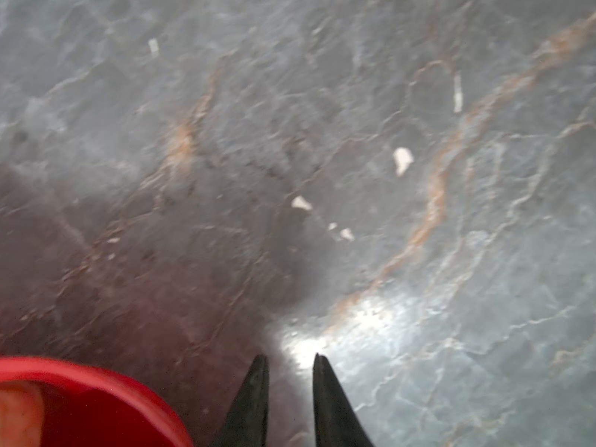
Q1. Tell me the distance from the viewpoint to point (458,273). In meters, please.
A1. Maybe 0.117 meters.

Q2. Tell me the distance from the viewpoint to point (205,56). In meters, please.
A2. Maybe 0.103 meters.

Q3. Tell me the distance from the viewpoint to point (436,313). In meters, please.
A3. Maybe 0.119 meters.

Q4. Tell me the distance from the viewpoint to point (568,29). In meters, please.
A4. Maybe 0.105 meters.

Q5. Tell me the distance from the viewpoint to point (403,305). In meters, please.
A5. Maybe 0.118 meters.

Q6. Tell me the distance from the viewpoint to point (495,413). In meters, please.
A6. Maybe 0.126 meters.

